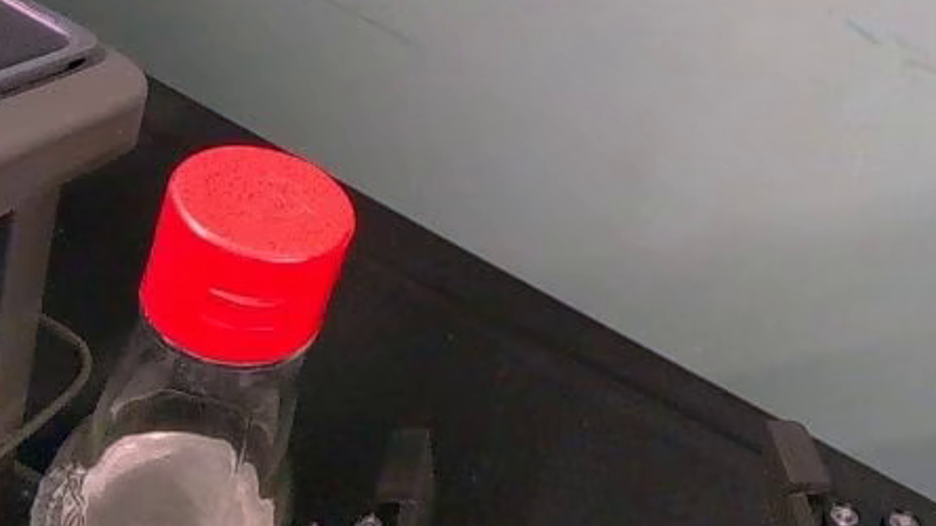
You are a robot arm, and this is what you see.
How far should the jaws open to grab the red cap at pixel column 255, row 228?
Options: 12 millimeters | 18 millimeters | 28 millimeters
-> 28 millimeters
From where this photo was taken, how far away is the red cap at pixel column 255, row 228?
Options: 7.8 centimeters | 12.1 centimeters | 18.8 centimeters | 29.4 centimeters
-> 12.1 centimeters
